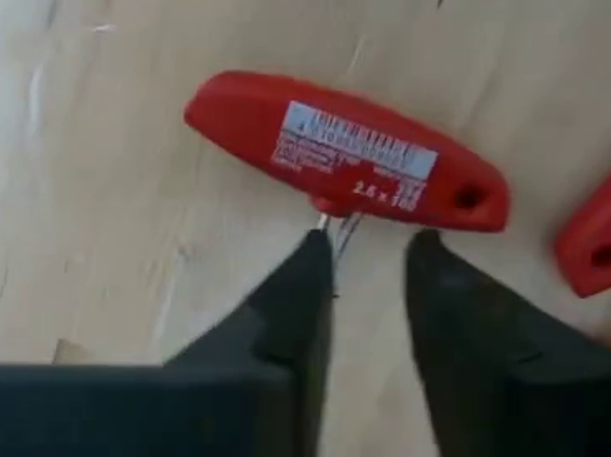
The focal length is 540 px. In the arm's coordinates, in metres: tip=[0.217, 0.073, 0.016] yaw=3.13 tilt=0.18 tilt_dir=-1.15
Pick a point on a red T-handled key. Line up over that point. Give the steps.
Red T-handled key: pixel (345, 172)
Going straight down, the gripper lands at: (372, 223)
Gap right in the image: about -0.005 m
Gap up in the image: about 0.017 m
Image right, in the arm's axes = (cos(yaw), sin(yaw)) = (cos(3.13), sin(3.13)) = (-1.000, 0.012)
Image up, in the arm's axes = (-sin(yaw), cos(yaw)) = (-0.012, -1.000)
Move = gap right * image right + gap up * image up = -0.005 * (-1.000, 0.012) + 0.017 * (-0.012, -1.000) = (0.005, -0.017) m
Goal = tip + move = (0.217, 0.073) + (0.005, -0.017) = (0.222, 0.056) m
Distance to move = sqrt(0.005^2 + (-0.017)^2) = 0.018 m
Lined up already (within 0.02 m)? 0.018 < 0.02, so yes
